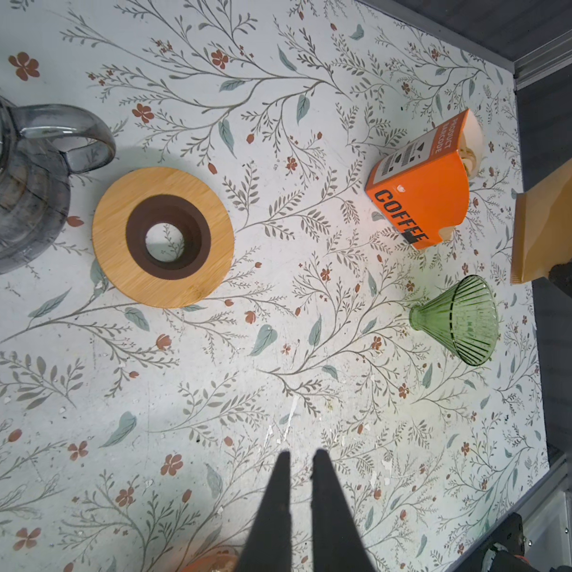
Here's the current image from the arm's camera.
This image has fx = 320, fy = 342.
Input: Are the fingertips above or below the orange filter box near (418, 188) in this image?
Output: Below.
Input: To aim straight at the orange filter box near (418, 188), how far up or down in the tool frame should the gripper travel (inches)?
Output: 0.8 inches up.
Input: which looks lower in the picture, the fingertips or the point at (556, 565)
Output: The point at (556, 565).
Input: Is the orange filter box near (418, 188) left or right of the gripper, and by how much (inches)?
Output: 5.1 inches to the right.
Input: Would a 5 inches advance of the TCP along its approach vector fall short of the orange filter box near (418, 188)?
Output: Yes.
